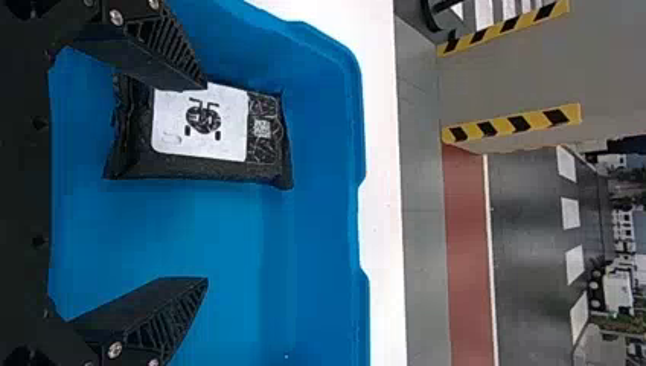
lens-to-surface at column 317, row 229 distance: 31.0 cm
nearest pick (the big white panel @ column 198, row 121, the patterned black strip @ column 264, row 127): the big white panel
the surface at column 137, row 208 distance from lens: 23.8 cm
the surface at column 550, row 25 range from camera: 191.0 cm
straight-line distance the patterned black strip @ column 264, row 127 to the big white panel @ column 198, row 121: 6.0 cm
